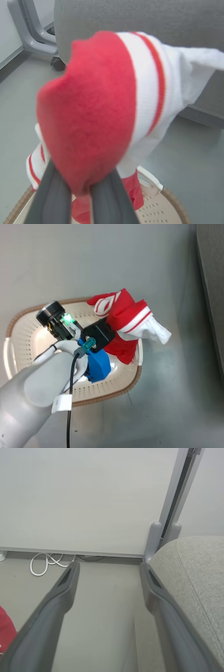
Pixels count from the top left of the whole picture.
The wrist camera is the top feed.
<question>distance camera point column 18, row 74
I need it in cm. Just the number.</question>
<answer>55.5</answer>
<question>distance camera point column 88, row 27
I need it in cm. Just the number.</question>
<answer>31.5</answer>
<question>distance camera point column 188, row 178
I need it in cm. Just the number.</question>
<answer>40.0</answer>
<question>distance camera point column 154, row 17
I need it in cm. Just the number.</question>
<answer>26.4</answer>
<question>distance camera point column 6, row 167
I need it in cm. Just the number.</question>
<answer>36.7</answer>
